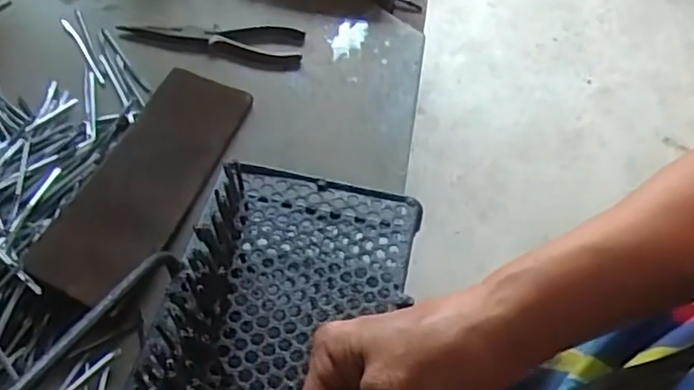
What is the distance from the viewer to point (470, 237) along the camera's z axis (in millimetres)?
1176

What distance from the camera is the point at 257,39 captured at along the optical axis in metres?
0.667

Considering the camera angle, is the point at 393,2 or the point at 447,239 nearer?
the point at 393,2

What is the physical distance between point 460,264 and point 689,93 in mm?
717

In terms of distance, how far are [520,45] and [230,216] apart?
3.851 ft

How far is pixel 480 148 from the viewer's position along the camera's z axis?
1.283 metres

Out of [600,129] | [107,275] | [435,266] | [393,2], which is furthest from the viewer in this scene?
[600,129]

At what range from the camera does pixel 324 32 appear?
2.250ft

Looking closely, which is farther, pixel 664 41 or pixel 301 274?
pixel 664 41

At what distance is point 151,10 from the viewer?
2.218ft

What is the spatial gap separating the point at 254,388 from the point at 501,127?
1.048 metres

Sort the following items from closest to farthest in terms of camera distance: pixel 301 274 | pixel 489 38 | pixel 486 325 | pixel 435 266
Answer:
1. pixel 486 325
2. pixel 301 274
3. pixel 435 266
4. pixel 489 38

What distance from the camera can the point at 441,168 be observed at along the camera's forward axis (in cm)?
126.5

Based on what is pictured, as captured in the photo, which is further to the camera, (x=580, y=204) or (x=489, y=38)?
(x=489, y=38)

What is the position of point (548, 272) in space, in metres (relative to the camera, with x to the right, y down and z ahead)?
(0.096, 0.037, 0.303)

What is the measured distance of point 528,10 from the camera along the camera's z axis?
1520 mm

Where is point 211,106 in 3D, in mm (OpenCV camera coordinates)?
(-127, -84, 599)

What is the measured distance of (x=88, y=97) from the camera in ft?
1.986

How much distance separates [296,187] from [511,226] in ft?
2.643

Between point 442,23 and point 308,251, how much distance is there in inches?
47.45

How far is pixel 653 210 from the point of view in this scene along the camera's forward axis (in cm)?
32.1

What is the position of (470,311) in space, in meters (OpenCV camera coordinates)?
(0.057, 0.054, 0.296)

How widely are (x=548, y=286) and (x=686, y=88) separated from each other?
133.4cm
